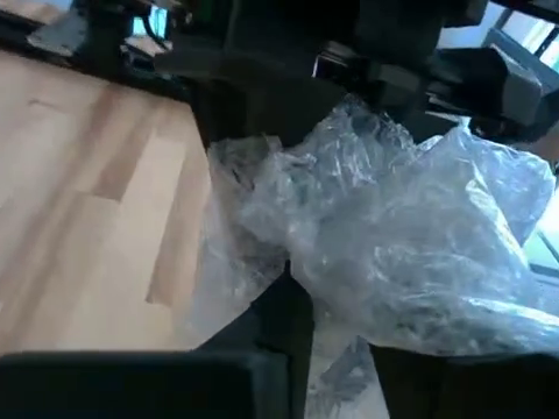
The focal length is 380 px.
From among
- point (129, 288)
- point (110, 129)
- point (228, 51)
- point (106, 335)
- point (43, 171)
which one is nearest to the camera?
point (228, 51)

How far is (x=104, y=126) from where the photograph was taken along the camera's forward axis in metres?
0.471

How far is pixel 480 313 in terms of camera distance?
66 millimetres

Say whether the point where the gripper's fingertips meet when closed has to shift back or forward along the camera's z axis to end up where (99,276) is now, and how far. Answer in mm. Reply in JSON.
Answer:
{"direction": "forward", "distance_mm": 215}

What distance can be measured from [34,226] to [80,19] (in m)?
0.309

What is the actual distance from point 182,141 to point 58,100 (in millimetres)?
153

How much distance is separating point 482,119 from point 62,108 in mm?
484

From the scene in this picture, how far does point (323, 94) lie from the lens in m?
0.104

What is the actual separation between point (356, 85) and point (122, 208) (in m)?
0.326

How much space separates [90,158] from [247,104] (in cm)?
37.5

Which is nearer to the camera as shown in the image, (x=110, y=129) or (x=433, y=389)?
(x=433, y=389)

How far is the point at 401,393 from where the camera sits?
0.073 m

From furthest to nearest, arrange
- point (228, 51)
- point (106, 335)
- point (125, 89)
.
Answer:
point (125, 89) > point (106, 335) > point (228, 51)

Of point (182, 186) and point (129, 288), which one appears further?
point (182, 186)

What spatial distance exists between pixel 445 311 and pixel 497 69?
0.106 metres

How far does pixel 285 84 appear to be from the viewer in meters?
0.101

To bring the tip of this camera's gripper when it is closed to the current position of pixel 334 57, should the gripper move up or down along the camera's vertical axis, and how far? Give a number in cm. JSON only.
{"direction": "up", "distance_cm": 6.4}

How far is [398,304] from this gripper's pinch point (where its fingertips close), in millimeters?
34

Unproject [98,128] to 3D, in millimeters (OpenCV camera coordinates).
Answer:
(-215, -96, 466)

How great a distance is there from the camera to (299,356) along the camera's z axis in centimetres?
6.4

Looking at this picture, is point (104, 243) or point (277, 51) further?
point (104, 243)

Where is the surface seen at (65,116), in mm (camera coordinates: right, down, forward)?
(-251, -109, 462)

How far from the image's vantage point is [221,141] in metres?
0.109

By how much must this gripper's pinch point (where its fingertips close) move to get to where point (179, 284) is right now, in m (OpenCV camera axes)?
(-0.105, 0.046, 0.231)

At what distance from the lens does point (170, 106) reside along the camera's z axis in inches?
21.75

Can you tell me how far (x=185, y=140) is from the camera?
0.504 meters

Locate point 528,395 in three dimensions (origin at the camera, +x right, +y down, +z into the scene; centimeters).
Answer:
(2.5, 1.9, 3.6)
